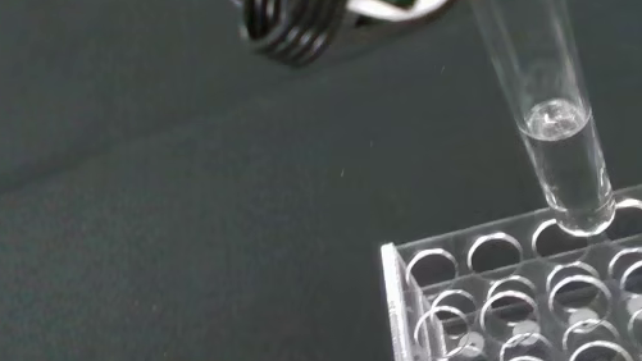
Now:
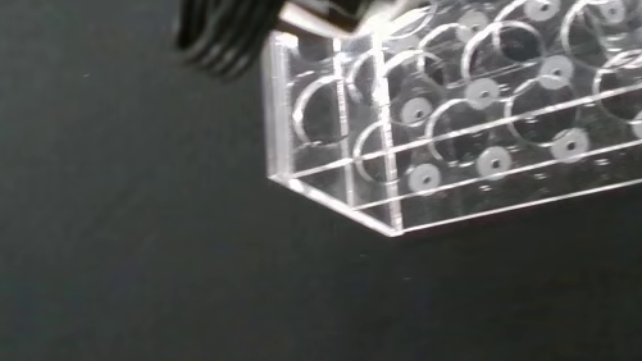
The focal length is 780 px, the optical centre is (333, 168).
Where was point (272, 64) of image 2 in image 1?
[401, 355]
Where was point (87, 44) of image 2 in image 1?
[170, 308]
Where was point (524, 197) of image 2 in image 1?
out of view
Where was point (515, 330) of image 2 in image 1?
out of view
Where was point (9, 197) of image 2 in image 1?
out of view
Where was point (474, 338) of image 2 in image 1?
out of view
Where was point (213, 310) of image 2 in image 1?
out of view
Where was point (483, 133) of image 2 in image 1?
out of view
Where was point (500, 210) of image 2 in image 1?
out of view
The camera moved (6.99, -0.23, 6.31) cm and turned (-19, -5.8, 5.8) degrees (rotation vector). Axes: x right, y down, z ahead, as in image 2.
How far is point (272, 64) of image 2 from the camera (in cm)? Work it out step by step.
In image 1: (401, 355)
Lens distortion: small
Corrected for the turn = (401, 355) rotated by (19, 5.8, -5.8) degrees = (485, 82)
Parallax in x = 485 − 272 = 213 px
Pixels from centre = 485 − 333 = 152 px
Depth = (focal length × move right − pixels from centre × move ahead) / parallax = (780 × 6.99 − 152 × 6.31) / 213 = (5452.2 − 959.12) / 213 = 4493.08 / 213 = 21.1 cm
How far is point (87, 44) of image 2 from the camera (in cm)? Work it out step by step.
In image 1: (170, 308)
Lens distortion: small
Corrected for the turn = (170, 308) rotated by (19, 5.8, -5.8) degrees = (254, 59)
Parallax in x = 254 − 87 = 167 px
Pixels from centre = 254 − 333 = -79 px
Depth = (focal length × move right − pixels from centre × move ahead) / parallax = (780 × 6.99 − (-79) × 6.31) / 167 = (5452.2 − (-498.49)) / 167 = 5950.69 / 167 = 35.6 cm
